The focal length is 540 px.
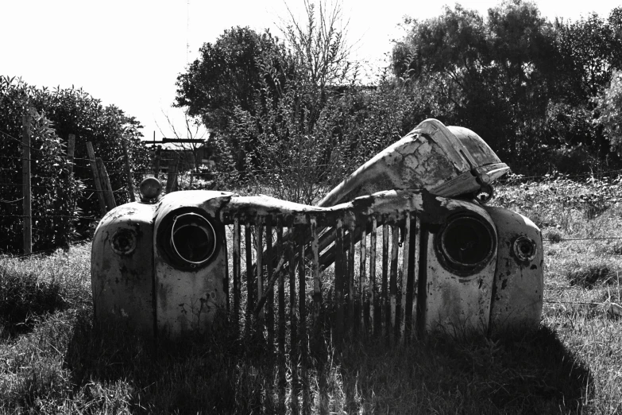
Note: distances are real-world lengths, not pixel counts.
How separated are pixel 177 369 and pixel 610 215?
9.28 m

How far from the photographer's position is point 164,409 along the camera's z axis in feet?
9.62

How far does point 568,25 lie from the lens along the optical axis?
24.1m

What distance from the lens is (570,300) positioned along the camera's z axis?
16.8ft

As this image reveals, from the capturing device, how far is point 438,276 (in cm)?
357

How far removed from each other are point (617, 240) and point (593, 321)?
435 centimetres

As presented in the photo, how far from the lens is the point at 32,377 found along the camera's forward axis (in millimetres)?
3197

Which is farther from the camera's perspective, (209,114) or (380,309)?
(209,114)

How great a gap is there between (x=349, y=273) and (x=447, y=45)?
74.7 ft

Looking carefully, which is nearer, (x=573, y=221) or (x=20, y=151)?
(x=20, y=151)

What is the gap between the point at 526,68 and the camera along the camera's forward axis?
24.5m

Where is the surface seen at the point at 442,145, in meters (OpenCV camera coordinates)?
(0.96, -0.46, 3.98)

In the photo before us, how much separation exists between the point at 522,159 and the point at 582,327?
20.4m

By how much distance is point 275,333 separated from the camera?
150 inches

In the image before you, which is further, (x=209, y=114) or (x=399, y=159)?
(x=209, y=114)

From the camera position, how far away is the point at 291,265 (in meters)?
3.71

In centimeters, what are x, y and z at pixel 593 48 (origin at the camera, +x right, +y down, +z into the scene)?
(1225, -689, 2362)

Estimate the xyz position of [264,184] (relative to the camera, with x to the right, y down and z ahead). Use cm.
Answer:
(-62, -31, 721)

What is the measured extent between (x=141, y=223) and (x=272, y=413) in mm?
1693

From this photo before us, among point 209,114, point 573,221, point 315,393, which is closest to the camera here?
point 315,393

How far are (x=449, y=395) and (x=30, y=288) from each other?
12.4 ft

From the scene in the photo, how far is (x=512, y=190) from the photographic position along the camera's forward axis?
13.1 metres

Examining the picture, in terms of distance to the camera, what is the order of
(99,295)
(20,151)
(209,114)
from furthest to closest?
(209,114) → (20,151) → (99,295)
